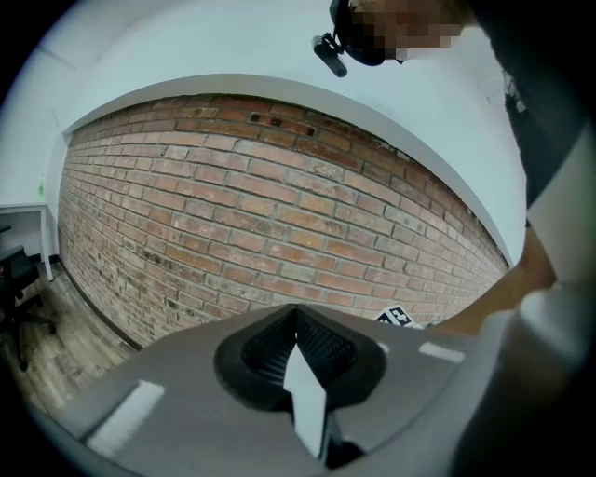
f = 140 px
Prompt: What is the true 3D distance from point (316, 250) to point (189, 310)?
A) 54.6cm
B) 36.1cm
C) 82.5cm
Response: A

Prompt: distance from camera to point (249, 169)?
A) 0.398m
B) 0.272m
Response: A

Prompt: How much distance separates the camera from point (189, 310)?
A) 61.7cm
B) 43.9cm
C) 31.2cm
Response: B

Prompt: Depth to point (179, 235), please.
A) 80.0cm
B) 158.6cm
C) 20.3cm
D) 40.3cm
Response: D

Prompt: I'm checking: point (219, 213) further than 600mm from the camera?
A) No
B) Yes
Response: A

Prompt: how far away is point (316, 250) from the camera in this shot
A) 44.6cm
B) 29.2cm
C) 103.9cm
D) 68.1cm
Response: A

